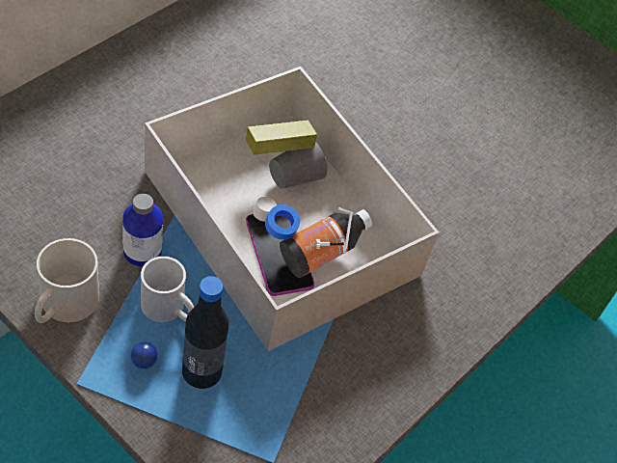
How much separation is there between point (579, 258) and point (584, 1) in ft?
2.010

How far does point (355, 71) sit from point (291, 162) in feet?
1.101

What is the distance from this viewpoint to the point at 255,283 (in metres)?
1.508

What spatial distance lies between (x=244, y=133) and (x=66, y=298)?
0.484 meters

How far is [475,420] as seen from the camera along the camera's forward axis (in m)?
2.381

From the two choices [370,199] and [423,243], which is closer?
[423,243]

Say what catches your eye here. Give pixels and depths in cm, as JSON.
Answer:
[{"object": "ball", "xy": [144, 355], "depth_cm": 150.0}, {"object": "mug", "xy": [67, 270], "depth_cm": 159.6}]

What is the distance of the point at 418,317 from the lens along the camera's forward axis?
1652mm

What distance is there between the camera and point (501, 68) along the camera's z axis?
2028 mm

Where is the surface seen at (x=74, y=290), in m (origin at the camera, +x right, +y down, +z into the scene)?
(-0.339, 0.086, 1.496)

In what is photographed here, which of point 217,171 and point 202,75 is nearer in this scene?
point 217,171

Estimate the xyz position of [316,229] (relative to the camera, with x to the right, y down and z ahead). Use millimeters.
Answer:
(13, -4, 1624)

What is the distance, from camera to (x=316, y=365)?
62.01 inches

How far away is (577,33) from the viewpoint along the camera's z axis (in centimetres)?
212.3

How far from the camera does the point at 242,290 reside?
61.72 inches

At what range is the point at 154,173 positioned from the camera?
5.607ft

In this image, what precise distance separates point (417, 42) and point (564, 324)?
912mm

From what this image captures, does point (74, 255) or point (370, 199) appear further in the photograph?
point (370, 199)
